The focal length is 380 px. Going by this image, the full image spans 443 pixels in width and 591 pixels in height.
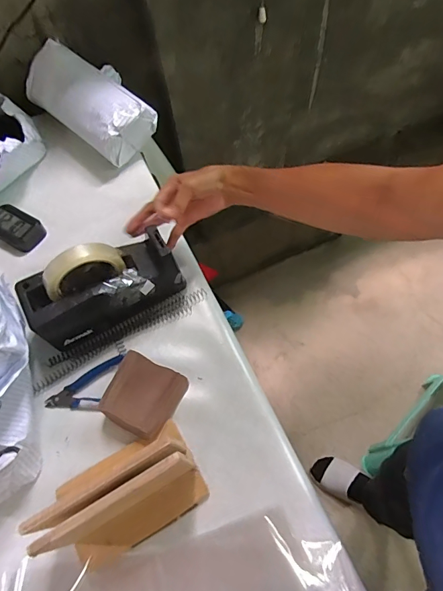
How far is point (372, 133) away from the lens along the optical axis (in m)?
1.375

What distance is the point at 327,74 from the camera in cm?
110.5

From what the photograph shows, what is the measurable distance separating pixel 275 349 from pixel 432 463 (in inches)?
38.96

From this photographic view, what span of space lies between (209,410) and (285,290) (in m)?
1.069

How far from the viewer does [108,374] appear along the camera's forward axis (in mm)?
520

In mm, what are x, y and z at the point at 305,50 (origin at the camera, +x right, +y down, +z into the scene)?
(203, -595, 941)

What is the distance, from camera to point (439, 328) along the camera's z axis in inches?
57.37

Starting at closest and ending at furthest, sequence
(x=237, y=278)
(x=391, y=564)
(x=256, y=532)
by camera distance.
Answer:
(x=256, y=532), (x=391, y=564), (x=237, y=278)

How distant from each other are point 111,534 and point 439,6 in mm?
1391

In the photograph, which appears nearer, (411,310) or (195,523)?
(195,523)

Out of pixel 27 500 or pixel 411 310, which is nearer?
pixel 27 500

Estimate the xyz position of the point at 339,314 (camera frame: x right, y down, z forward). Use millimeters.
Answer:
(465, 77, 1497)

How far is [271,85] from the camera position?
0.964 metres

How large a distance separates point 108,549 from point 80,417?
15.7cm

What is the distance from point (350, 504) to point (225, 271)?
864 mm

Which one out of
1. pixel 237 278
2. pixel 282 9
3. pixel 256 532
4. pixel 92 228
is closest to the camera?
pixel 256 532

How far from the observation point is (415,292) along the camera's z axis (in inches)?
59.37

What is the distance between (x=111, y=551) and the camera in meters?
0.433

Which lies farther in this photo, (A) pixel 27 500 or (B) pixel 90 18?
(B) pixel 90 18

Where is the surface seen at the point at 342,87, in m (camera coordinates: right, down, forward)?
(0.369, -0.630, 1.174)

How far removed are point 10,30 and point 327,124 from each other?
0.934 meters

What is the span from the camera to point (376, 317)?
4.885 ft

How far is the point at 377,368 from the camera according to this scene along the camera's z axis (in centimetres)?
138.0
